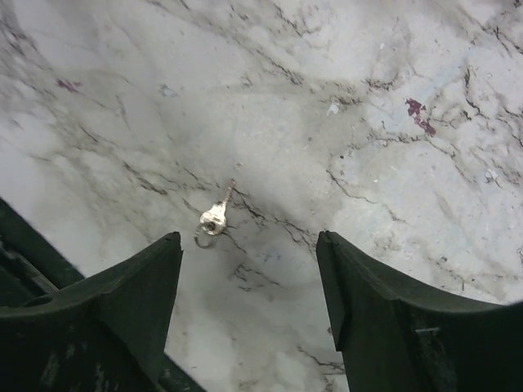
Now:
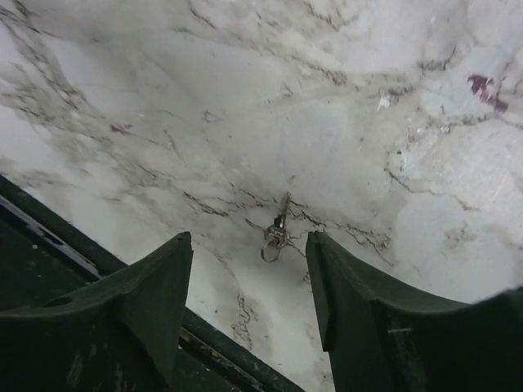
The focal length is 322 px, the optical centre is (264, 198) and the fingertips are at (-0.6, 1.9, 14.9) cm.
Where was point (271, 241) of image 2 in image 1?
[207, 228]
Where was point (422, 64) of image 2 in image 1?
[370, 82]
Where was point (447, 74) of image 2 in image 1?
[389, 94]
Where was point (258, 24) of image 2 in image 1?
[230, 15]
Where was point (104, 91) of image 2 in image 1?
[58, 43]
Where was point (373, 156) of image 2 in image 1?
[317, 156]
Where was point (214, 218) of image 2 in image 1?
[151, 195]
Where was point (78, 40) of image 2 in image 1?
out of view
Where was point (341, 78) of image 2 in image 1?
[299, 79]
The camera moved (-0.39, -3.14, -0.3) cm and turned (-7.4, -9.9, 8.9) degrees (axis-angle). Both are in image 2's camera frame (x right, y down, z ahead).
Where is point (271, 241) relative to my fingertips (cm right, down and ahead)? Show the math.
Match in image 1: (207, 228)
Lens distortion: small
Without the rotation = (207, 228) rotated by (7.4, 9.9, -8.9) degrees = (265, 190)
Parallax in y = 190 - 241 = -51 px
Pixels from centre = 190 - 198 = -8 px
Depth = (focal length × move down - pixels from centre × move ahead) / parallax = (322 × (-3.14) - (-8) × (-0.3)) / (-51) = (-1011.08 - 2.4) / (-51) = -1013.48 / (-51) = 19.9 cm
Right of the camera = (x - centre x) × depth / focal length = (271 - 264) × 19.9 / 322 = 0.4 cm
Down from the camera = (y - centre y) × depth / focal length = (241 - 198) × 19.9 / 322 = 2.7 cm
From the fingertips = (right, down, depth) - fingertips = (0.4, 2.7, 19.9) - (-0.6, 1.9, 14.9) = (1.0, 0.8, 5.0) cm
Is that point where the fingertips would close? no
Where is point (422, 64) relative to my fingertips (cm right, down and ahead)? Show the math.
Match in image 1: (370, 82)
Lens distortion: small
Without the rotation = (370, 82) rotated by (7.4, 9.9, -8.9) degrees = (419, -1)
Parallax in y = -1 - 64 = -65 px
Pixels from centre = -1 - 198 = -199 px
Depth = (focal length × move down - pixels from centre × move ahead) / parallax = (322 × (-3.14) - (-199) × (-0.3)) / (-65) = (-1011.08 - 59.7) / (-65) = -1070.78 / (-65) = 16.5 cm
Right of the camera ≈ 8.3 cm
Down from the camera ≈ -6.9 cm
From the fingertips = (right, down, depth) - fingertips = (8.3, -6.9, 16.5) - (-0.6, 1.9, 14.9) = (8.9, -8.8, 1.6) cm
Is that point where the fingertips would close? no
